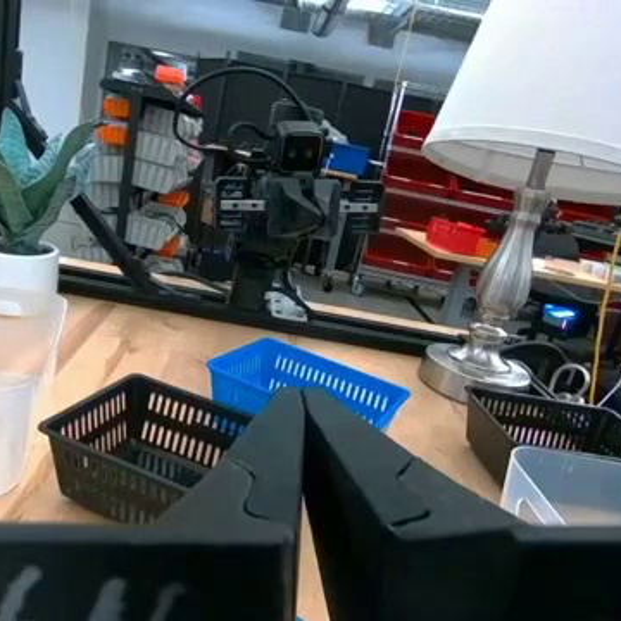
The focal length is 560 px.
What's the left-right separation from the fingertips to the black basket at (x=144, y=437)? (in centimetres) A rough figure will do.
9 cm left.

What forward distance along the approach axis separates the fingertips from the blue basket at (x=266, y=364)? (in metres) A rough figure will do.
0.40 m.

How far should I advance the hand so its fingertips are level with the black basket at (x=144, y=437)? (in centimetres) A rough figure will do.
27 cm.

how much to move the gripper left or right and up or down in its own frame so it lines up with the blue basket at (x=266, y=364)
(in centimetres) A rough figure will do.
1 cm right / 19 cm down.

